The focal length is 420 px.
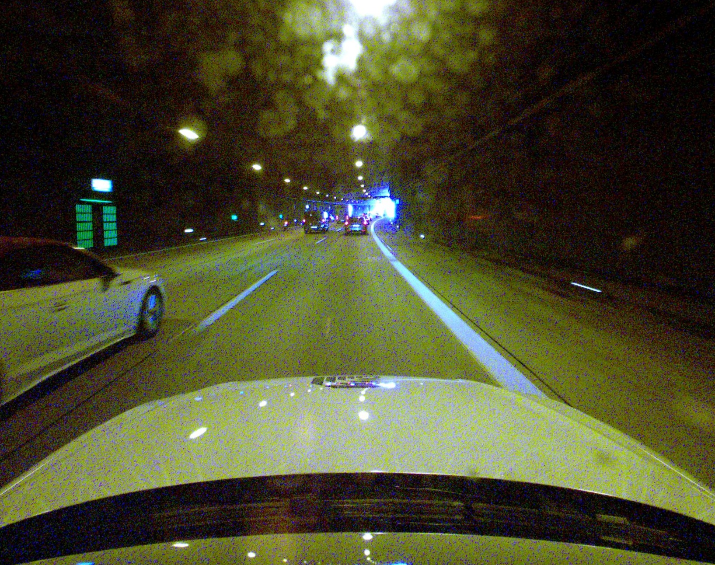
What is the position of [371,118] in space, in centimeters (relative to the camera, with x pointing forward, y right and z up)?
(1540, 49, 612)

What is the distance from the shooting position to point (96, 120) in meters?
13.0

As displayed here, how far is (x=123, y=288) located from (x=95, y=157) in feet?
51.9

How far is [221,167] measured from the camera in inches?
1045

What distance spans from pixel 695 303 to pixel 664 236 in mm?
1242

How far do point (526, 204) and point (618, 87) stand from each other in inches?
192

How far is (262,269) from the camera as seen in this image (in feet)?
40.7

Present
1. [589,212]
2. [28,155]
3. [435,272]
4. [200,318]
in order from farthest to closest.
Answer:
[28,155] → [435,272] → [589,212] → [200,318]

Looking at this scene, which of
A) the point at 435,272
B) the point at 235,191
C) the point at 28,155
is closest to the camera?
the point at 435,272

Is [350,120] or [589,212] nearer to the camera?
[589,212]

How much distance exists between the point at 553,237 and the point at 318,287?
6.27m

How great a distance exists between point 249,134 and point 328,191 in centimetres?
4534

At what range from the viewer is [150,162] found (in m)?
21.2

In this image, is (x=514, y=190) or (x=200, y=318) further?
(x=514, y=190)

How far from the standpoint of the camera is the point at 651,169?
7.21 m

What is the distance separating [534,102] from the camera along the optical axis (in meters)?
10.3

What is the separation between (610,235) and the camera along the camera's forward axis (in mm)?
8634

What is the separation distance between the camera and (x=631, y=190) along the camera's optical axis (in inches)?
305

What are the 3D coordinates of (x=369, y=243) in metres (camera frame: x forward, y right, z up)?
(22.95, 0.62, 2.12)

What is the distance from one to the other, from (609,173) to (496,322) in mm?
4601

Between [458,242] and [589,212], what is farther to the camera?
[458,242]

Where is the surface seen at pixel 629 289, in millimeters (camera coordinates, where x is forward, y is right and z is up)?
(7641, 4679, -87)

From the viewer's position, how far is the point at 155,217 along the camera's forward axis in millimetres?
22754
